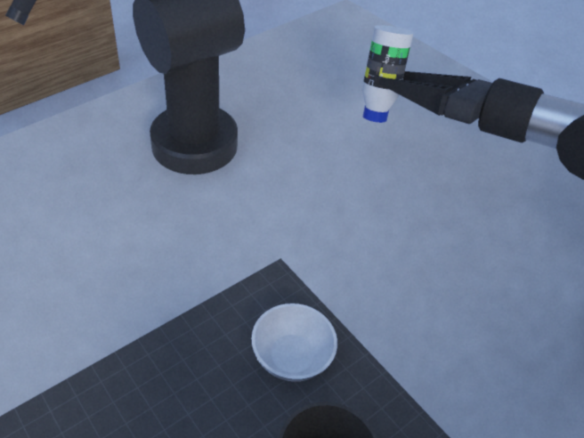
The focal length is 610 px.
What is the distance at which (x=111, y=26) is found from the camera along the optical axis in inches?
73.92

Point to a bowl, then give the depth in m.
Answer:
(294, 342), 0.629 m

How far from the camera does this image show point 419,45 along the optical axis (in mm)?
1044

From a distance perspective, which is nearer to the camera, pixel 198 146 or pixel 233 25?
pixel 233 25

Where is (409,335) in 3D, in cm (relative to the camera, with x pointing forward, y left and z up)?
(65.1, -12.4, -12.2)

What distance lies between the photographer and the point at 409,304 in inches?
26.69

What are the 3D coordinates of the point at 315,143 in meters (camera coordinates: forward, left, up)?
(0.849, -0.033, 0.105)

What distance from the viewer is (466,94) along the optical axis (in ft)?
2.095

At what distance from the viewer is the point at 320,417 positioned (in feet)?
1.677

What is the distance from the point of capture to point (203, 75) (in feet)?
2.316

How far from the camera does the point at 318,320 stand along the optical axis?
0.626 m

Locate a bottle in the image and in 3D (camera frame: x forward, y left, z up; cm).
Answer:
[385, 65], at (69.1, -10.5, 17.4)

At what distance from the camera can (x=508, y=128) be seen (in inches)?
25.18

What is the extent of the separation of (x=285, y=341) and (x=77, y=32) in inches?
59.50

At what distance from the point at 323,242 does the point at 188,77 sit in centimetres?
25.1

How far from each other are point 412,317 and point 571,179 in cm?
34.1

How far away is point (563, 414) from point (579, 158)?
0.818 ft

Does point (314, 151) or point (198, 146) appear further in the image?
point (314, 151)
